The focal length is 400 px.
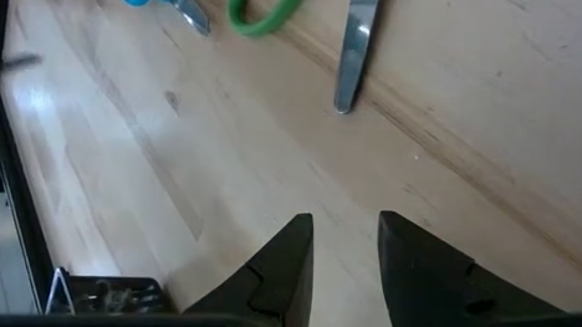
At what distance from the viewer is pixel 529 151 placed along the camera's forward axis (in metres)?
0.100

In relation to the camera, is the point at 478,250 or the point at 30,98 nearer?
the point at 478,250

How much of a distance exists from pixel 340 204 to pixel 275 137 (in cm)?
4.3

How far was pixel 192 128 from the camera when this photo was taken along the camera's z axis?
0.218 metres

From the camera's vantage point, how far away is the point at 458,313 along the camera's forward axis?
0.060 meters

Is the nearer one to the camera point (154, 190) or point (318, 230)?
point (318, 230)

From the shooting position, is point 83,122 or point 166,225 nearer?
point 166,225

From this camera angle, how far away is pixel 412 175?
12.4 centimetres

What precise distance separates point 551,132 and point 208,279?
0.170 meters

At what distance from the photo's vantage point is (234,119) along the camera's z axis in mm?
190

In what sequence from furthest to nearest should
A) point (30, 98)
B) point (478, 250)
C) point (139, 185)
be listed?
point (30, 98), point (139, 185), point (478, 250)

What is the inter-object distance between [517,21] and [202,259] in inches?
6.98

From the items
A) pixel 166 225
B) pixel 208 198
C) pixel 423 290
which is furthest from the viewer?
pixel 166 225

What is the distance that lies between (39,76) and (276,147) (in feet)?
1.330

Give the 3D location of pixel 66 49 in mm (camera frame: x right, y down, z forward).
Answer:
(-209, -107, 380)

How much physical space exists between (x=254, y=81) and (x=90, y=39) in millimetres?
222

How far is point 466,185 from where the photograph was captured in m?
0.111

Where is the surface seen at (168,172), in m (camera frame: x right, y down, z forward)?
(-0.071, 0.005, 0.238)

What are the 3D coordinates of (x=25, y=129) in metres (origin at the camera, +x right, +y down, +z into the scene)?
(-0.330, -0.042, 0.512)

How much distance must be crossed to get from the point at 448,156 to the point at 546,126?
0.027 m

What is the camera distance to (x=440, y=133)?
0.117 m

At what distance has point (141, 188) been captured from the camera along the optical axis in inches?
10.49

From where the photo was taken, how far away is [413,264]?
77 mm
